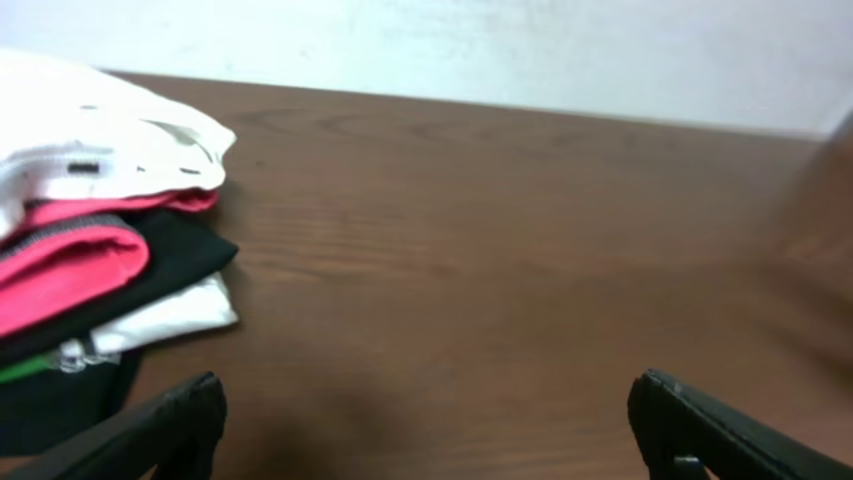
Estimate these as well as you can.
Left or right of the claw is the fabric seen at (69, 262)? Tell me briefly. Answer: Looks like left.
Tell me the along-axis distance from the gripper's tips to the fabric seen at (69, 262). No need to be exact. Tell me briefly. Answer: About 9 centimetres, forward only.
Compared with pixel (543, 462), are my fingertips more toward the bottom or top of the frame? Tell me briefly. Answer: The fingertips are closer to the top edge than pixel (543, 462).
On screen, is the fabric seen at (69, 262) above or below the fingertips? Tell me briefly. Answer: In the picture, the fabric seen at (69, 262) is above the fingertips.
